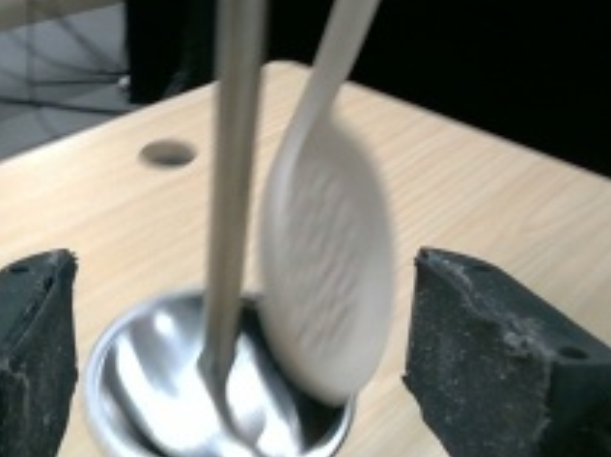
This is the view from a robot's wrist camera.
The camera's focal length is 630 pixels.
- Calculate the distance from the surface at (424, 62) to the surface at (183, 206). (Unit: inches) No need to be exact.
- 39 inches
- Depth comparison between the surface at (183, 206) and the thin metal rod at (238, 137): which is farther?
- the surface at (183, 206)
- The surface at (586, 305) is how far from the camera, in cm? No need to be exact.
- 45 centimeters
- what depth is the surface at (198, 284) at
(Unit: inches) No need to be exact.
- 15 inches
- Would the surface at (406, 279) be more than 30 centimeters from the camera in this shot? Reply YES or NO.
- YES
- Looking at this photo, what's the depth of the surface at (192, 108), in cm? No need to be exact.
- 62 centimeters
